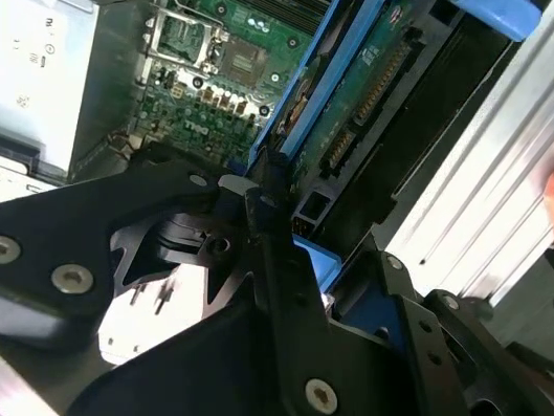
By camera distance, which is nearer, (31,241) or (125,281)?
(31,241)

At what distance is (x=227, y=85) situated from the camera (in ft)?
1.419

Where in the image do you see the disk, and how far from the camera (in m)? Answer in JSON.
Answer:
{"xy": [352, 112], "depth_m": 0.121}

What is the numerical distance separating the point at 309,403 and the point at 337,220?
73 mm

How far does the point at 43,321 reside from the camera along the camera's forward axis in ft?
0.201

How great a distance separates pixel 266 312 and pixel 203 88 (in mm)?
393

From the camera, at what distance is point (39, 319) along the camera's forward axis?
0.061m

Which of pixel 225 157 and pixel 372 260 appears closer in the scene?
pixel 372 260

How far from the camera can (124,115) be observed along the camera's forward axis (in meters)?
0.430

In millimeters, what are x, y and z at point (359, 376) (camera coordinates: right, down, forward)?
(16, 32, 79)

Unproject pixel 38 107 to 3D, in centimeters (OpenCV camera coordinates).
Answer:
(-17.5, -7.4, 30.5)

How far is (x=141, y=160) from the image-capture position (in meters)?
0.384

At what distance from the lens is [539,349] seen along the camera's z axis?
1.857 m

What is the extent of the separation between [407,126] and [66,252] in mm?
92

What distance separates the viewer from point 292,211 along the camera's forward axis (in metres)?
0.128

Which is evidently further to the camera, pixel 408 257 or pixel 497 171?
pixel 408 257

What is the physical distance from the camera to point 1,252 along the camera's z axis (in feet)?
0.216

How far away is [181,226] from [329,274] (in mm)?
47
